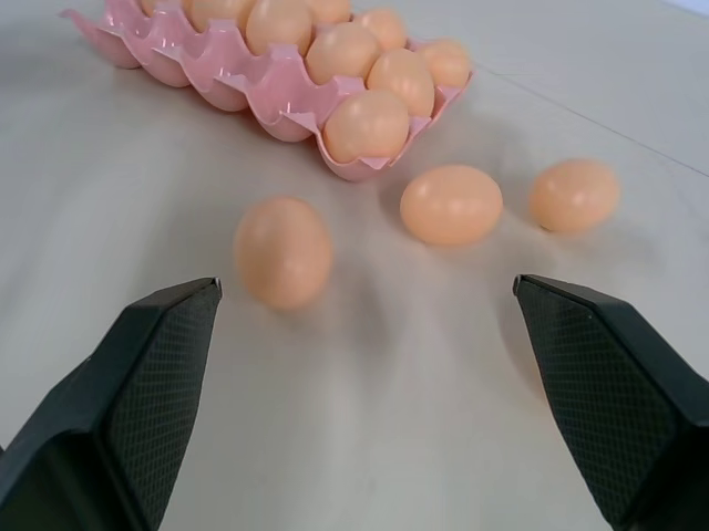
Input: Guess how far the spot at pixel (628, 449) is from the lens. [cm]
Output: The spot at pixel (628, 449) sits about 6.4cm away.
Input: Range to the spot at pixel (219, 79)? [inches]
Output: Depth: 8.9in.
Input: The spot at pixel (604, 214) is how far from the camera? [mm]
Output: That's 210mm.
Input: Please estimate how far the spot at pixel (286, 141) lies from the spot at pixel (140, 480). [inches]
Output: Just about 7.8in.
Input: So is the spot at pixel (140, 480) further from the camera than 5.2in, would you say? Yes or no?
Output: no
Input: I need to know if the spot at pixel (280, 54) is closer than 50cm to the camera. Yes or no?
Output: yes
